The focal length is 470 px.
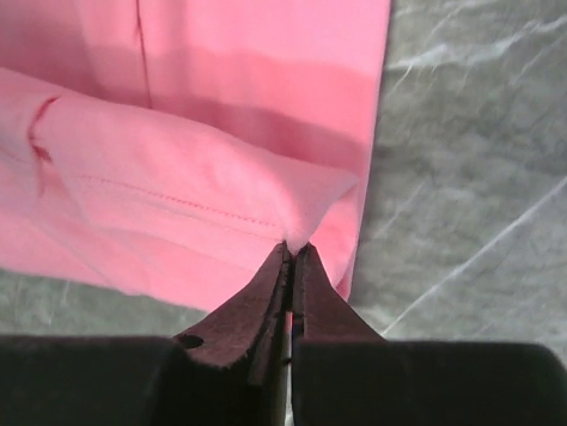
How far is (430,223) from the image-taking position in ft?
0.690

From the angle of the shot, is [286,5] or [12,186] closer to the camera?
[286,5]

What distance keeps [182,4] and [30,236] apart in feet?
0.460

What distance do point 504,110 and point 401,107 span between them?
0.041 m

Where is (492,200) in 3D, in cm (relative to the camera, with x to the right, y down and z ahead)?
(9.1, -0.5, 19.8)

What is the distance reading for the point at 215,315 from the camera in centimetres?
9.1

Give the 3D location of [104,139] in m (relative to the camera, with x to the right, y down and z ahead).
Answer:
(-0.062, -0.026, 0.167)

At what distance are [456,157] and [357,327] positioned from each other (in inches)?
5.23

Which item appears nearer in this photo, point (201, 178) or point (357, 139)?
point (201, 178)

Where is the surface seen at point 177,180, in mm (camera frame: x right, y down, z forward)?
(-36, -11, 163)

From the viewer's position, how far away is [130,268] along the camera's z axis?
0.236m

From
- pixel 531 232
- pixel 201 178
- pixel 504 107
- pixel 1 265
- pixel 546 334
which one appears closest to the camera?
pixel 201 178

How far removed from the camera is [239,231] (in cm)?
16.6

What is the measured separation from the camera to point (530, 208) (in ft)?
0.642

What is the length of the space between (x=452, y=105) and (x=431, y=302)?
0.098 meters

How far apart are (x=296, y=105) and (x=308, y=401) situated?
17.1 centimetres

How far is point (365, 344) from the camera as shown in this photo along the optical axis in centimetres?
3.4

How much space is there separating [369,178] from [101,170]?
10.8cm

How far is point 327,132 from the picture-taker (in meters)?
0.195

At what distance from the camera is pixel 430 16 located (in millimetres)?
172

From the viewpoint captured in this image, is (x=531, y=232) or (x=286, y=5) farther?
(x=531, y=232)

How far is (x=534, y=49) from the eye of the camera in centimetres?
16.8

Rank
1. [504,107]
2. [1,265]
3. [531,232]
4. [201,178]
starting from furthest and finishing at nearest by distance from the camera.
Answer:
[1,265] > [531,232] > [504,107] > [201,178]
